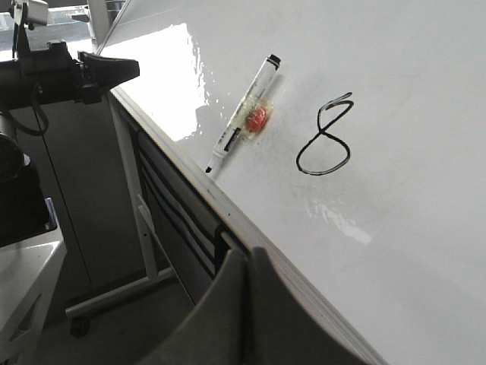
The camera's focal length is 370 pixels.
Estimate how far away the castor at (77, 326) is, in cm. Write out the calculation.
True size: about 6.6 cm
Edge pixels: (70, 326), (89, 326)
Apparent size = 89 - 70 = 19 px
Distance = focal length * true size / apparent size = 370 * 6.6 / 19 = 128.5 cm
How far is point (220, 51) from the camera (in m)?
0.51
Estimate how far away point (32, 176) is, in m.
0.48
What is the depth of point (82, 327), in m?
1.31
